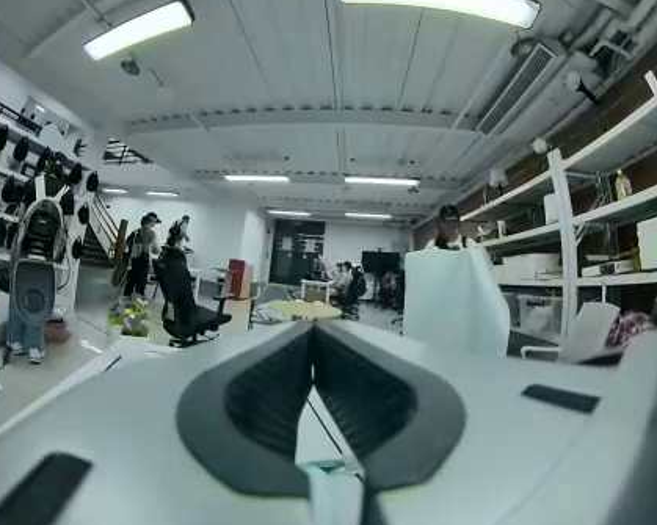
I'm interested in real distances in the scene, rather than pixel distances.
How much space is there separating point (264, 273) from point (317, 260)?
1.146 meters

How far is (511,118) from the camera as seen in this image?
6.397 feet

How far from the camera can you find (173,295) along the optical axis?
1803 millimetres

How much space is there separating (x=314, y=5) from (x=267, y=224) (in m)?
4.078

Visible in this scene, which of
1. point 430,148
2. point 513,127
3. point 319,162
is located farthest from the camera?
point 319,162

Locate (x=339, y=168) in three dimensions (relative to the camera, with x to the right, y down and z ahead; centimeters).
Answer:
(21.9, -169.8, 408.2)

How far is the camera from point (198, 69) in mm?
1717

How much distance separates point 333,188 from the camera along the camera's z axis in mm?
4565

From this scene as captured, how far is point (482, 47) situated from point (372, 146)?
2024 mm

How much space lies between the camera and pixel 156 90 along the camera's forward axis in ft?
6.389

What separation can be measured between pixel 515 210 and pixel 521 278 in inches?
40.70

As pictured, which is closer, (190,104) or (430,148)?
(190,104)

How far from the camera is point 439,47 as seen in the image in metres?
1.403

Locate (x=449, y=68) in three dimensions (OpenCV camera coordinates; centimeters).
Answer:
(118.0, -172.1, 161.5)

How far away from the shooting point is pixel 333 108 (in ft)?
7.903

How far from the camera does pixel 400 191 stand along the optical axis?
4.517m

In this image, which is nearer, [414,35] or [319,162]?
[414,35]

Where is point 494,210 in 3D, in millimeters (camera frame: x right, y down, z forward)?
(2033, -540, 2562)

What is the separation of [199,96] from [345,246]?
3750 mm

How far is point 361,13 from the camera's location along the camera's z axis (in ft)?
3.805

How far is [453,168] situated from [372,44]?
284.5 cm

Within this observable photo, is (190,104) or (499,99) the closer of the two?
(499,99)

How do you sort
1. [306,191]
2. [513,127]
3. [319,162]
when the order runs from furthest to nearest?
1. [306,191]
2. [319,162]
3. [513,127]
